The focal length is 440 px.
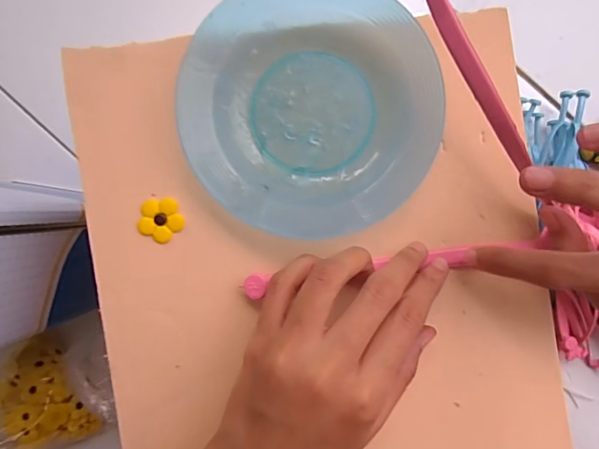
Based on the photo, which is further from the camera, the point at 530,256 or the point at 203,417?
the point at 203,417

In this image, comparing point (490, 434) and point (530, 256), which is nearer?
point (530, 256)

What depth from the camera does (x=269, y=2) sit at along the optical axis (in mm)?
218

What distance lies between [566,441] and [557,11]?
449mm

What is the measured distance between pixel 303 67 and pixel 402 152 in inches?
2.80

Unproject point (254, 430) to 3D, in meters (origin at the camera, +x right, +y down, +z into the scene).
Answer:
(-0.019, 0.090, 0.202)

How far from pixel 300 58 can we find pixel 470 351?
0.605 feet

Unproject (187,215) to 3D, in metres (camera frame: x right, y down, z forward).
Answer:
(-0.061, -0.006, 0.244)

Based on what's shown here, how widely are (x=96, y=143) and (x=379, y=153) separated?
0.499 ft

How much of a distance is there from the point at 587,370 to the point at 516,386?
0.310 m

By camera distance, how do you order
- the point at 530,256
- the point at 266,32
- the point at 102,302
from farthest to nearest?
the point at 102,302 → the point at 266,32 → the point at 530,256

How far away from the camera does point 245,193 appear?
224 mm

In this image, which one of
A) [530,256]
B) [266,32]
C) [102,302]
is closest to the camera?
[530,256]

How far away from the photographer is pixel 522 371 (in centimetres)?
23.4

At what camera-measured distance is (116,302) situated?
0.249 metres

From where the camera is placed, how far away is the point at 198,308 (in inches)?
9.71

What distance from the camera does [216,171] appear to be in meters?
0.223

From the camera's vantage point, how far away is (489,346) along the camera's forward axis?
9.29 inches

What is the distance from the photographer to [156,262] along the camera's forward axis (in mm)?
247

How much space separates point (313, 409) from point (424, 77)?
0.163 meters

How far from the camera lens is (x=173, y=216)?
244mm

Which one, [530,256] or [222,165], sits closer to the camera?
[530,256]

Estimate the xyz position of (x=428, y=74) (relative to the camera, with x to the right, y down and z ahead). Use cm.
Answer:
(6.5, -7.5, 21.2)
